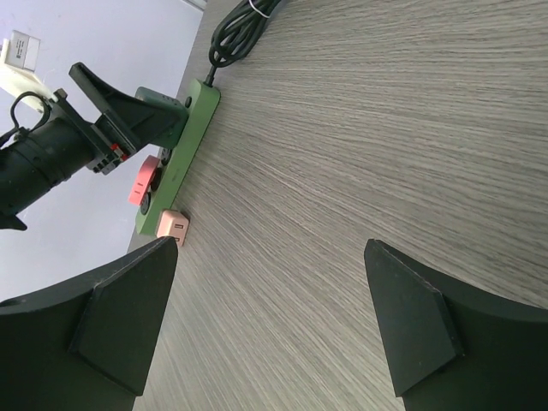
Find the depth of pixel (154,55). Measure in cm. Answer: approx. 58.5 centimeters
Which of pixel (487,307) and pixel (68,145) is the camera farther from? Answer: pixel (68,145)
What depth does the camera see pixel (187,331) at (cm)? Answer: approx. 38.8 centimeters
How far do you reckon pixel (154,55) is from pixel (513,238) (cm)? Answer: approx. 60.6 centimeters
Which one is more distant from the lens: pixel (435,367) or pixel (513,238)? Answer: pixel (513,238)
